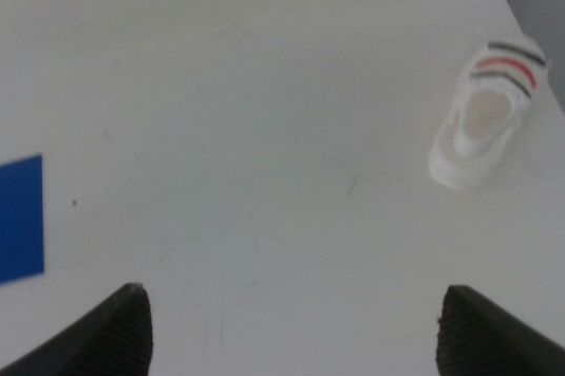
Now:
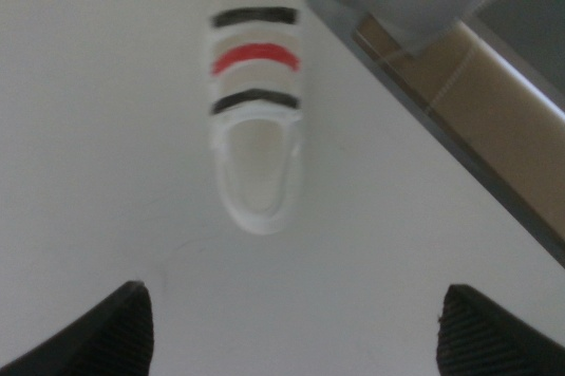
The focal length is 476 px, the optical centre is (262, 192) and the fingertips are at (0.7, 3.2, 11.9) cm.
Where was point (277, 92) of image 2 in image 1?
[519, 83]
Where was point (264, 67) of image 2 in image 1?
[516, 69]
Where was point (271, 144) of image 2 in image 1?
[494, 122]
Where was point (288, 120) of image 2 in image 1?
[519, 103]
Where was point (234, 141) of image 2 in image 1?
[473, 104]
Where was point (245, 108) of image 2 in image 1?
[496, 79]
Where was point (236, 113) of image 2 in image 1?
[487, 81]
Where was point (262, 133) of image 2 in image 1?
[493, 109]
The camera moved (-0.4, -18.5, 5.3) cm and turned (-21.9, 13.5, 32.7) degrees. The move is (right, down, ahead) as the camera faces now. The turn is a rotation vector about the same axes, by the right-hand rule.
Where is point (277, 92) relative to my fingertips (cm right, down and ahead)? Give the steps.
Same point in image 1: (519, 83)
Lens distortion: small
Without the rotation = (519, 83) rotated by (21.9, -13.5, -32.7) degrees = (269, -229)
Parallax in y = -229 - 92 = -321 px
Pixels from centre = -229 - 192 = -421 px
Depth = (focal length * move down - pixels from centre * move ahead) / parallax = (476 * (-18.5) - (-421) * 5.3) / (-321) = (-8806 - (-2231.3)) / (-321) = -6574.7 / (-321) = 20.5 cm
Right of the camera = (x - centre x) * depth / focal length = (277 - 262) * 20.5 / 476 = 0.6 cm
Down from the camera = (y - centre y) * depth / focal length = (92 - 192) * 20.5 / 476 = -4.3 cm
Offset = (right, down, depth) - fingertips = (0.6, -4.3, 20.5) - (0.7, 3.2, 11.9) = (-0.1, -7.5, 8.6) cm
Would the fingertips close on that exact spot? no
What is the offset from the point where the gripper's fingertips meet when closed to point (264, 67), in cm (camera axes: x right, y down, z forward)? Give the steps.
Same point in image 1: (516, 69)
Lens distortion: small
Without the rotation = (516, 69) rotated by (21.9, -13.5, -32.7) degrees = (258, -246)
Parallax in y = -246 - 67 = -313 px
Pixels from centre = -246 - 192 = -438 px
Depth = (focal length * move down - pixels from centre * move ahead) / parallax = (476 * (-18.5) - (-438) * 5.3) / (-313) = (-8806 - (-2321.4)) / (-313) = -6484.6 / (-313) = 20.7 cm
Right of the camera = (x - centre x) * depth / focal length = (264 - 262) * 20.7 / 476 = 0.1 cm
Down from the camera = (y - centre y) * depth / focal length = (67 - 192) * 20.7 / 476 = -5.4 cm
Offset = (right, down, depth) - fingertips = (0.1, -5.4, 20.7) - (0.7, 3.2, 11.9) = (-0.6, -8.6, 8.8) cm
Would the fingertips close on that exact spot? no
